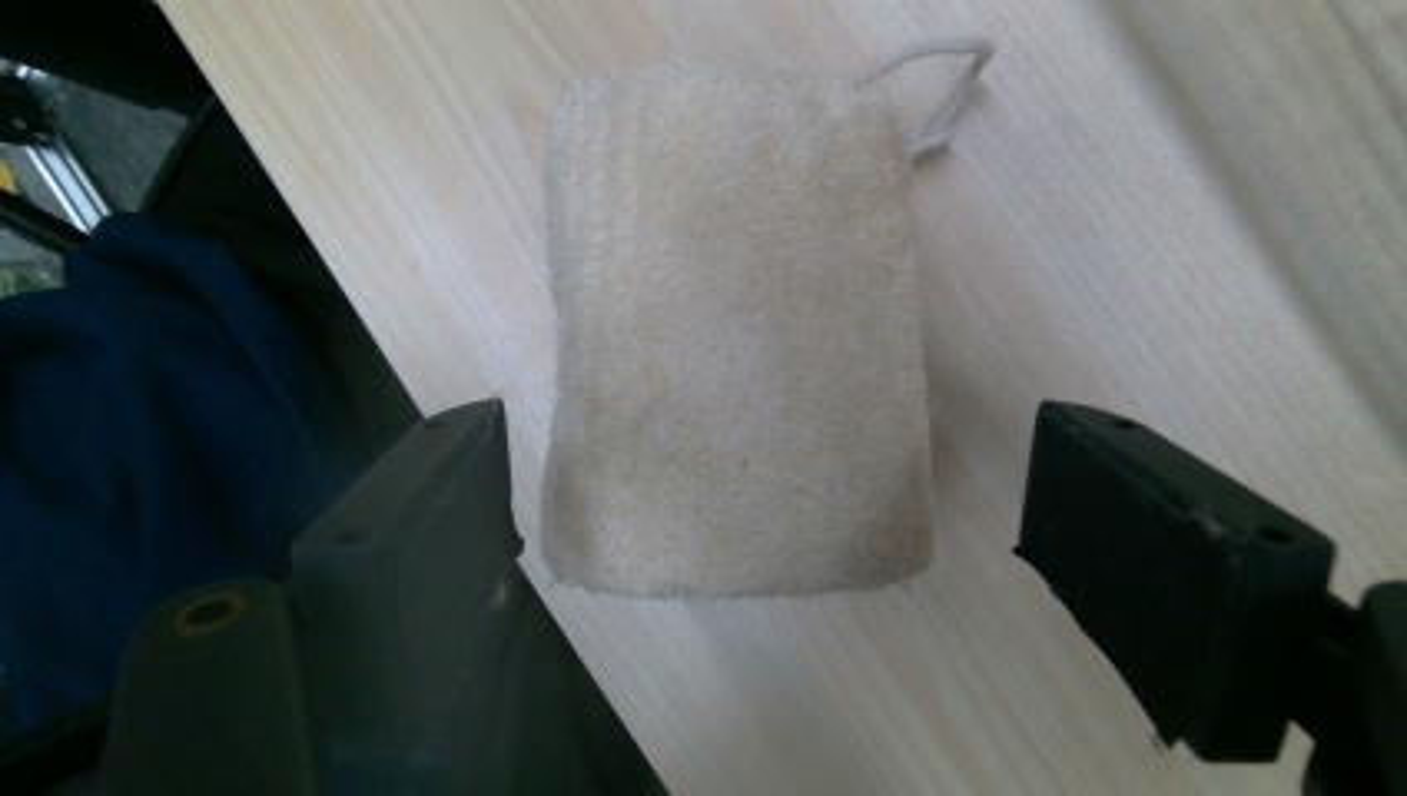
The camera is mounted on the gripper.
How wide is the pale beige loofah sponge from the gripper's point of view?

about 6 centimetres

